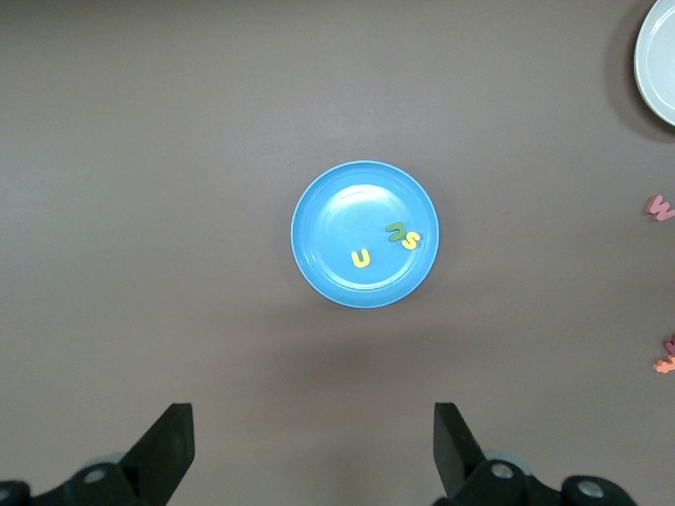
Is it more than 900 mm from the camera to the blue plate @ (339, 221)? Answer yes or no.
no
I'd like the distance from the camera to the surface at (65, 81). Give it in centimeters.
56.0 cm
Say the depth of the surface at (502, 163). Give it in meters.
0.550 m
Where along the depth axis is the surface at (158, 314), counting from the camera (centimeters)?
59.6 cm
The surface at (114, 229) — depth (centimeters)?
58.3 cm
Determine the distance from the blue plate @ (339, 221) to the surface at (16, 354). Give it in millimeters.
529 mm
